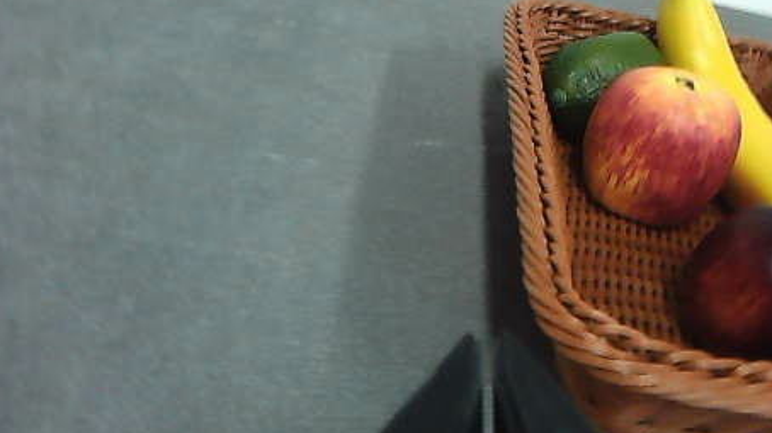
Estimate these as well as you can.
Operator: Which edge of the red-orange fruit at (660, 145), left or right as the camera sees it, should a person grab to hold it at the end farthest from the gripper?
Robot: Right.
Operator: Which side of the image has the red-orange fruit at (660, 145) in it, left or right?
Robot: Right.
